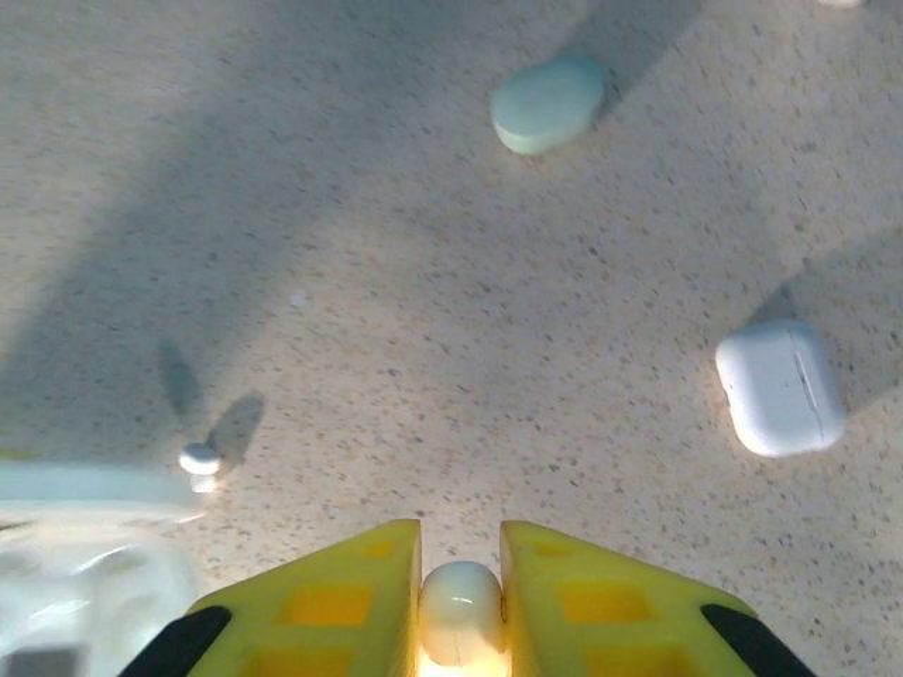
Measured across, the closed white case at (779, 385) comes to 4 cm.
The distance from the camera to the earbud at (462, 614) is 8 cm.
